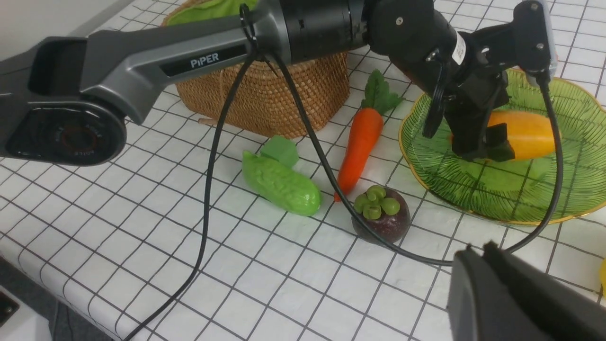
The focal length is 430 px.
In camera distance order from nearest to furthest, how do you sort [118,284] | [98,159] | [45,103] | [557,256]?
[45,103] → [98,159] → [557,256] → [118,284]

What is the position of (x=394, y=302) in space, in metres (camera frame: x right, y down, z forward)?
(0.085, 0.128, 0.445)

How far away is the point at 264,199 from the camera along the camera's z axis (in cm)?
56.0

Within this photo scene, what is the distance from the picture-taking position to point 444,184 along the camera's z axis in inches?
20.78

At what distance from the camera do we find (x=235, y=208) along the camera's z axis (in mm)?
560

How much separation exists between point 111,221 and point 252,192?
0.194m

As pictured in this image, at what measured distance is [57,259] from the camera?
1.816 feet

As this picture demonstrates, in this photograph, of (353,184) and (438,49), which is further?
(353,184)

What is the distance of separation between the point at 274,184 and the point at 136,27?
616mm

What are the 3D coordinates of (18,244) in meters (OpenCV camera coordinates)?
(-0.396, 0.089, 0.580)

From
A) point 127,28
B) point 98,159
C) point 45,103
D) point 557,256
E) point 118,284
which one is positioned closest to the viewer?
point 45,103

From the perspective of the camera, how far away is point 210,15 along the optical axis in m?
0.655

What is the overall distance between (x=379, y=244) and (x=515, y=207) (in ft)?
0.533

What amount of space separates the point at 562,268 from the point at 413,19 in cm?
29.5

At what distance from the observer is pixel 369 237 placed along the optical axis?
0.469 m

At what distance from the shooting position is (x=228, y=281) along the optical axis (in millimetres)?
492

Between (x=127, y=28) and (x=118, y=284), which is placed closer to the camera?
(x=118, y=284)

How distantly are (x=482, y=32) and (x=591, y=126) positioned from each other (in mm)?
226

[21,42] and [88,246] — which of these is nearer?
[88,246]

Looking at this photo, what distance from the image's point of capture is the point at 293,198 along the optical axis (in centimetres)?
50.7

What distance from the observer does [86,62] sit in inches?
12.47

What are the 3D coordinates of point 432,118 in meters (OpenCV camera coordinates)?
(0.115, -0.058, 0.414)

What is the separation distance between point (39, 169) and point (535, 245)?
700 mm
